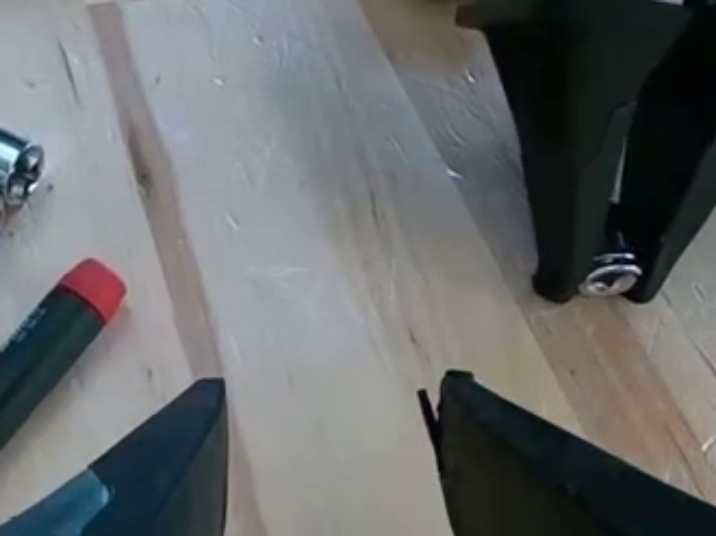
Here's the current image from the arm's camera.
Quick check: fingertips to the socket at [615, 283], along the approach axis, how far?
Ignoring sideways offset, the socket at [615, 283] is ahead of the fingertips along the gripper's pointing direction by 81mm.
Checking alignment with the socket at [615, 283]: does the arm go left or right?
Horizontally, the socket at [615, 283] is offset from the gripper to the right.
